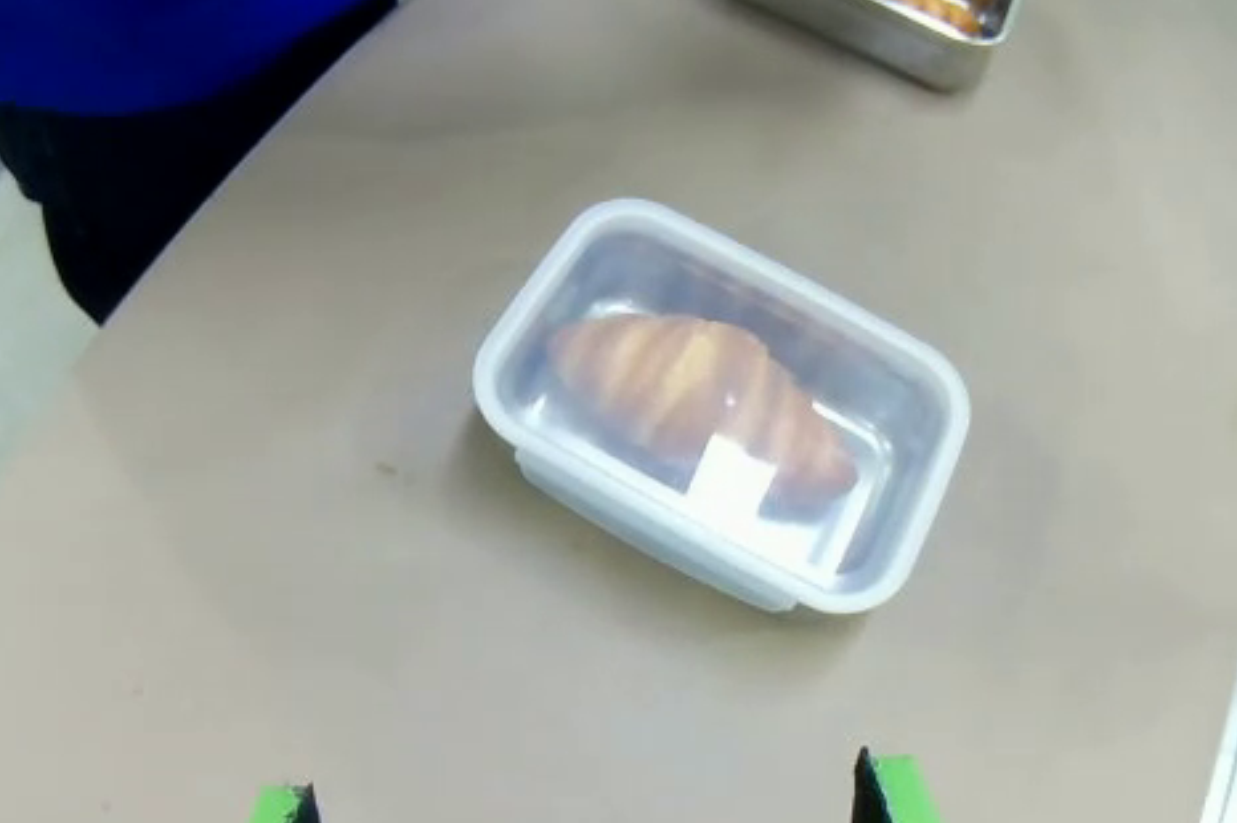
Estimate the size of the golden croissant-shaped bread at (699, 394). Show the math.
Real size ≈ 13.4 cm
Edges: (548, 351), (839, 435)
Size in the image = √((839 − 548)² + (435 − 351)²) = 303 px
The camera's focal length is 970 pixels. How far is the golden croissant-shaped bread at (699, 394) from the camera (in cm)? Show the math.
Depth = focal length × real size / size in the image = 970 × 13.4 / 303 = 42.9 cm
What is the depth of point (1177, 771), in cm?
39.8
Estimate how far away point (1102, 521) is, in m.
0.441
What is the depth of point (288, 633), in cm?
39.4
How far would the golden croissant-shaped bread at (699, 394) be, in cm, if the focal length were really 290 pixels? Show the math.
Depth = focal length × real size / size in the image = 290 × 13.4 / 303 = 12.8 cm
